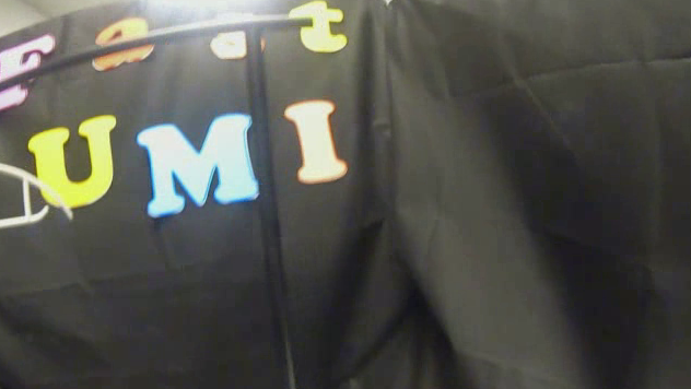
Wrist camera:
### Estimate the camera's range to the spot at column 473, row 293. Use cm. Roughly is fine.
Around 76 cm.

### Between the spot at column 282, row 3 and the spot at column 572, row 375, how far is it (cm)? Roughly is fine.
Around 148 cm.

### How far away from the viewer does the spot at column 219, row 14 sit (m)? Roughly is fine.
Around 1.04 m.

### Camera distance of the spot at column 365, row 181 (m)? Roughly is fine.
Around 1.20 m.

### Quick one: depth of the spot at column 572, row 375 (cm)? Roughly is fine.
Around 50 cm.

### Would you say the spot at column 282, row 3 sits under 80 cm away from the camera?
No.

